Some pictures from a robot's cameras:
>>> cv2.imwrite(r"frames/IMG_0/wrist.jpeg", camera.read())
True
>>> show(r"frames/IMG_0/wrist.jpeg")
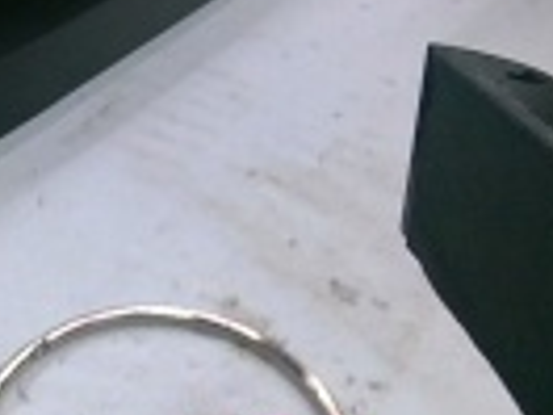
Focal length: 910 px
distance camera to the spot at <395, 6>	391 mm
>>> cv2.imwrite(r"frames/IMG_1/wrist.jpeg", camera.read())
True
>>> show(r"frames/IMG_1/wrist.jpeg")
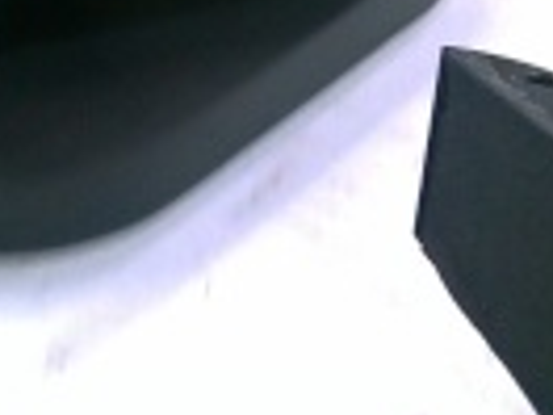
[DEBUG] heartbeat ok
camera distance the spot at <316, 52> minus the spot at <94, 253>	43 mm
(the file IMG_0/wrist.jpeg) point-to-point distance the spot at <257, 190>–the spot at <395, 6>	142 mm
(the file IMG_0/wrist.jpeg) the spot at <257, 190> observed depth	286 mm
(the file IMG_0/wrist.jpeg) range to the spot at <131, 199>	273 mm
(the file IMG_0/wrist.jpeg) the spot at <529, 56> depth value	376 mm
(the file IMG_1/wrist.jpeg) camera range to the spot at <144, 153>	260 mm
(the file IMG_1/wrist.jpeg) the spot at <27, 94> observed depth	318 mm
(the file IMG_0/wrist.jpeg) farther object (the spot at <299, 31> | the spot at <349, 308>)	the spot at <299, 31>
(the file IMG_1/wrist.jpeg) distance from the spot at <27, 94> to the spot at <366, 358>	150 mm
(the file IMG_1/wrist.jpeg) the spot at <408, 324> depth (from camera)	263 mm
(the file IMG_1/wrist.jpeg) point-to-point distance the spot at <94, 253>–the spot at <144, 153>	35 mm
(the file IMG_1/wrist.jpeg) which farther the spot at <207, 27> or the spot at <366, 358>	the spot at <207, 27>
